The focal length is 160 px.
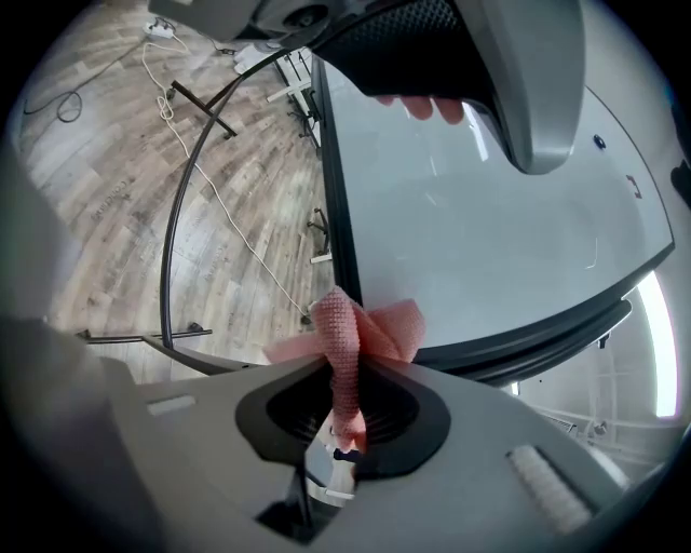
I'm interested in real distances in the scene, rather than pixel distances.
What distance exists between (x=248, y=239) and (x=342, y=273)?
3.840 feet

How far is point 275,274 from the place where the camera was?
123.8cm

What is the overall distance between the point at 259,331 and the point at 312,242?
3.963 ft

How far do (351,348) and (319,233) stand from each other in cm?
213.1

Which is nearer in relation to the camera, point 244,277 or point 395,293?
point 395,293

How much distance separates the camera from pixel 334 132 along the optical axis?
0.15 m

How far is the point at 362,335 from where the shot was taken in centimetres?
9.4

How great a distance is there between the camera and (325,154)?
15.0 centimetres

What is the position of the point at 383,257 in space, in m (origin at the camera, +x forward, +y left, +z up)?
(0.133, -0.030, 0.013)

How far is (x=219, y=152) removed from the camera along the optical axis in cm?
80.8

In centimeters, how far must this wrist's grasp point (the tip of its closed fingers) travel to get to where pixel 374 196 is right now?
13.3

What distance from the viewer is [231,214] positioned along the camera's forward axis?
36.05 inches

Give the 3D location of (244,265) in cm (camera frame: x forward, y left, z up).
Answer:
(97.1, 68.0, 5.3)

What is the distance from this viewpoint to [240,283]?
0.92 m

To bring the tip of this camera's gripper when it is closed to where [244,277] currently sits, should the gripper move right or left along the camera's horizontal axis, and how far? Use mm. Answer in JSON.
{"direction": "left", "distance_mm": 661}

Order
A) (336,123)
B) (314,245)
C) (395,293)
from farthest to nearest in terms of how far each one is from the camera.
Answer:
(314,245) > (336,123) > (395,293)

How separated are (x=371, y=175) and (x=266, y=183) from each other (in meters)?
1.54

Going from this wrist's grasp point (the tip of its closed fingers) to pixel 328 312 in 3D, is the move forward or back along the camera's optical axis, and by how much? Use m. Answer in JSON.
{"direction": "back", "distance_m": 0.020}

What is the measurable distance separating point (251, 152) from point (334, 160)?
5.188ft

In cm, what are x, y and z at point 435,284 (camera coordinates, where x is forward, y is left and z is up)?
(12.9, -7.5, -1.0)

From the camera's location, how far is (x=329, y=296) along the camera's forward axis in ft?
0.29

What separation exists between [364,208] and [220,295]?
980 mm

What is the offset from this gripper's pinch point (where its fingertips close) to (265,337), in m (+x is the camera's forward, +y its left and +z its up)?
(0.895, 0.556, -0.386)

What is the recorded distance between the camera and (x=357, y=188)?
0.14 meters

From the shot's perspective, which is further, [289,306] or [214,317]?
[289,306]

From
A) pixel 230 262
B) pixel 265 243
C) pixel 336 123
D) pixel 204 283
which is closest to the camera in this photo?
pixel 336 123

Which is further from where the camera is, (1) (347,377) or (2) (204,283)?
(2) (204,283)
